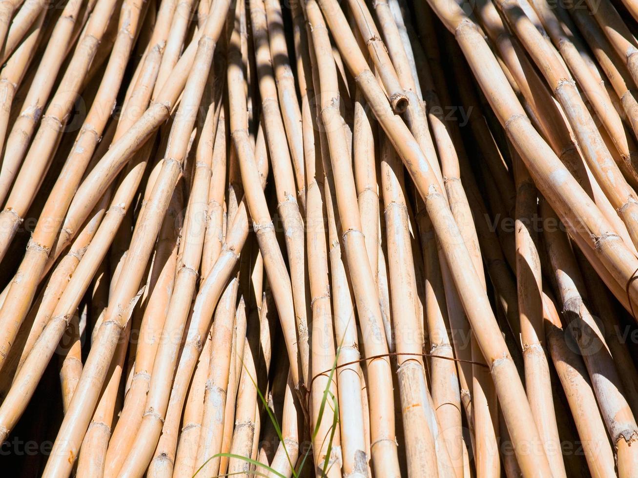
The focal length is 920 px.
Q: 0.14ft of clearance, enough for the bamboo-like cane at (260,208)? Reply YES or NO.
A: YES
